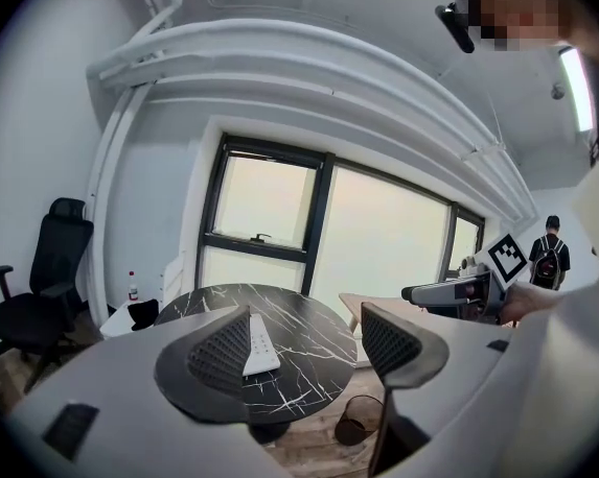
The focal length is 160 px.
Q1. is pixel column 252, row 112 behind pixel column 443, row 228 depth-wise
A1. no

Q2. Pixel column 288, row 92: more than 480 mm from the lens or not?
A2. yes

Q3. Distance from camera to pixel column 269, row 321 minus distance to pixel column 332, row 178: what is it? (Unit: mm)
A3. -689

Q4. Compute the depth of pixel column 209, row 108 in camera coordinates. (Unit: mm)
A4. 851

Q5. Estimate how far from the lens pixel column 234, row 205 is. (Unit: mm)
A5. 1282

